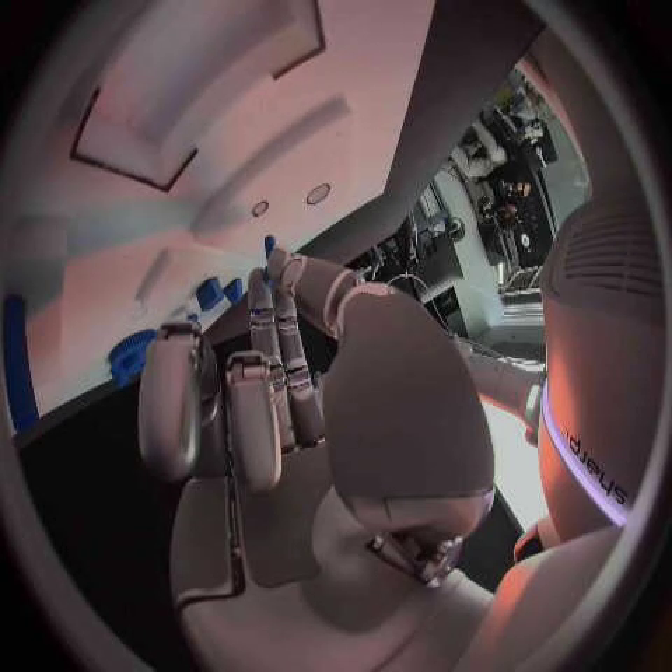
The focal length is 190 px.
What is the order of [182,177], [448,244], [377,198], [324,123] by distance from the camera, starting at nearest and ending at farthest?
[182,177] < [324,123] < [377,198] < [448,244]

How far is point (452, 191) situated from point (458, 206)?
7.88 inches

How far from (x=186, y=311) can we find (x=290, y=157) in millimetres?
169

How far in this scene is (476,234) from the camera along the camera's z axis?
7.318 feet

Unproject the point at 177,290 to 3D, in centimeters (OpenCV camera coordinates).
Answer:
(-13.5, -3.1, 12.8)

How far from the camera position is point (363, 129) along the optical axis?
0.325 feet

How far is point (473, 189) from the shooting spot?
1.89m

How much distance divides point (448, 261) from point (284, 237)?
151.4 centimetres

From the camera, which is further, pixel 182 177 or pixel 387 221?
pixel 387 221

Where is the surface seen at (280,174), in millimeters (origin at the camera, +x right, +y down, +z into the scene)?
(-31, -78, 96)

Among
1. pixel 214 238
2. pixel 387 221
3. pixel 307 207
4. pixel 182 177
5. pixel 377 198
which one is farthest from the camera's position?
pixel 387 221

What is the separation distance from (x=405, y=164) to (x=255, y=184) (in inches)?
7.07

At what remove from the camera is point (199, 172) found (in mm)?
62

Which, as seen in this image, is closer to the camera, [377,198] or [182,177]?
[182,177]

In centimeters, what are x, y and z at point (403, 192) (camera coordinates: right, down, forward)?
(11.9, -18.8, 26.5)

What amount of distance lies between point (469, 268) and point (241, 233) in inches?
128.06

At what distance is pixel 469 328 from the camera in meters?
2.60

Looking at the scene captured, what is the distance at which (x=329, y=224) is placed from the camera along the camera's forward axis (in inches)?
8.97

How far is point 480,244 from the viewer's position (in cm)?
225.8

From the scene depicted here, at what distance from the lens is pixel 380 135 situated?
0.367 feet

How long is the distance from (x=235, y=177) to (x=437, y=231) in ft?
5.47

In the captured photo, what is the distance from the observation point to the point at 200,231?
0.316 feet

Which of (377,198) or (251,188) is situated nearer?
(251,188)
